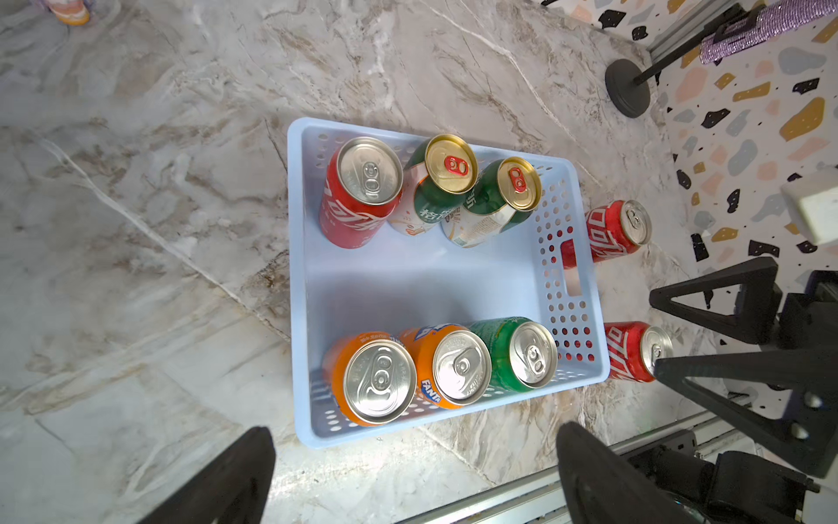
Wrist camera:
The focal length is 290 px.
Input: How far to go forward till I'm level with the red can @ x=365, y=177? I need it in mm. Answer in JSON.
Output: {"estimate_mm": 174}
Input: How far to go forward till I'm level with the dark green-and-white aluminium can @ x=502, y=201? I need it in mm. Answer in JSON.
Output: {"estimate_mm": 213}
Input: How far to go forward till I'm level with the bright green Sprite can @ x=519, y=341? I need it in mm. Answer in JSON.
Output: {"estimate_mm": 142}
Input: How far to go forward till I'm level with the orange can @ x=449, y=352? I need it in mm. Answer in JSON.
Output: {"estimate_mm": 117}
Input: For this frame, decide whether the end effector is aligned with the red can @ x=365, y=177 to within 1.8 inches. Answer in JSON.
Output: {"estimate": false}
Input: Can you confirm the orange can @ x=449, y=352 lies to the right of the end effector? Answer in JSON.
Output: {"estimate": true}
